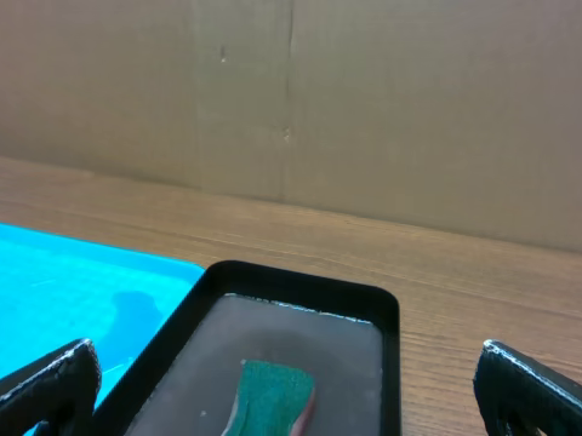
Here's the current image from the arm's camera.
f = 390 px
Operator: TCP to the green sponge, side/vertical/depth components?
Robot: 7 mm left, 174 mm down and 148 mm forward to reach the green sponge.
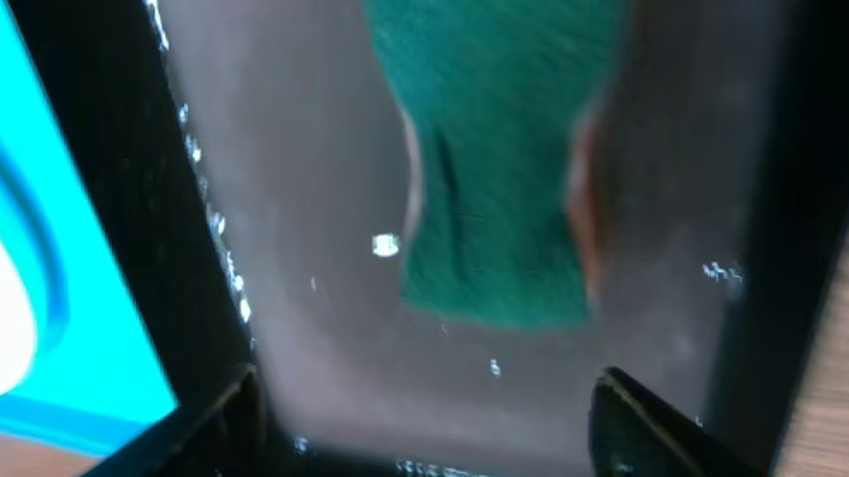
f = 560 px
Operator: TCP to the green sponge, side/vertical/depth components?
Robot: 14 mm right, 55 mm up and 47 mm forward to reach the green sponge.
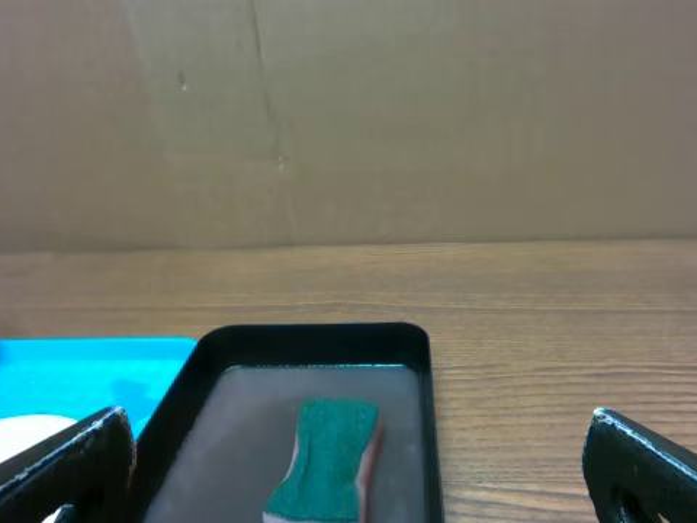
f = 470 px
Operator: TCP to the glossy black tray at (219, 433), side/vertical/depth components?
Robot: 100 mm left, 187 mm down and 187 mm forward to reach the glossy black tray.
